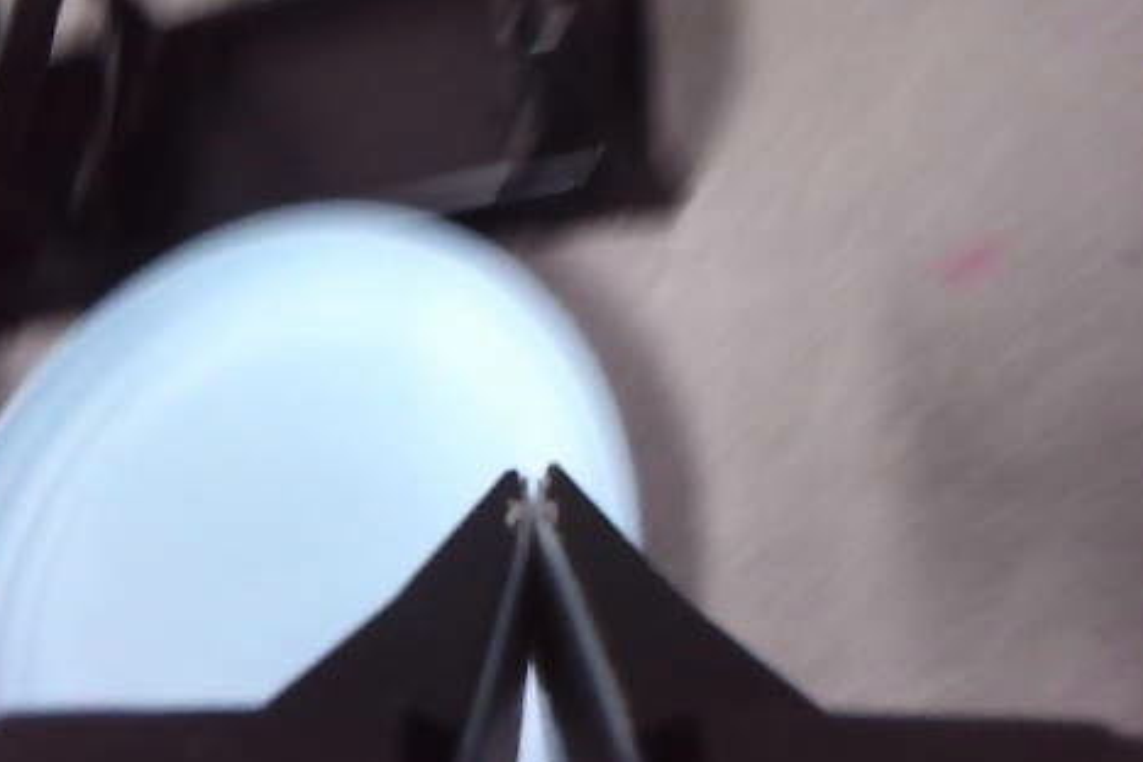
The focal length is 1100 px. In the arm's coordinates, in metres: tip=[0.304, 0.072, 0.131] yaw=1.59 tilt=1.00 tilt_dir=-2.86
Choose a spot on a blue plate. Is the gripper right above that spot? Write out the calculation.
Blue plate: at (260, 460)
Going straight down, the gripper lands at: (748, 708)
Gap right in the picture ≈ -0.131 m
Gap up in the picture ≈ 0.076 m
Picture right, in the arm's axes = (cos(yaw), sin(yaw)) = (cos(1.59), sin(1.59)) = (-0.019, 1.000)
Picture up, in the arm's axes = (-sin(yaw), cos(yaw)) = (-1.000, -0.019)
Move = gap right × picture right + gap up × picture up = -0.131 × (-0.019, 1.000) + 0.076 × (-1.000, -0.019) = (-0.074, -0.132) m
Target = tip + move = (0.304, 0.072) + (-0.074, -0.132) = (0.230, -0.060) m
Distance to move = √((-0.074)² + (-0.132)²) = 0.151 m
Lined up (within 0.02 m)? 0.151 ≥ 0.02, so no
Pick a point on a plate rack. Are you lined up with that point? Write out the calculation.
Plate rack: at (345, 106)
Going straight down, the gripper lands at: (748, 708)
Gap right in the picture ≈ -0.109 m
Gap up in the picture ≈ 0.190 m
Picture right, in the arm's axes = (cos(yaw), sin(yaw)) = (cos(1.59), sin(1.59)) = (-0.019, 1.000)
Picture up, in the arm's axes = (-sin(yaw), cos(yaw)) = (-1.000, -0.019)
Move = gap right × picture right + gap up × picture up = -0.109 × (-0.019, 1.000) + 0.190 × (-1.000, -0.019) = (-0.188, -0.113) m
Target = tip + move = (0.304, 0.072) + (-0.188, -0.113) = (0.116, -0.041) m
Distance to move = √((-0.188)² + (-0.113)²) = 0.219 m
Lined up (within 0.02 m)? 0.219 ≥ 0.02, so no
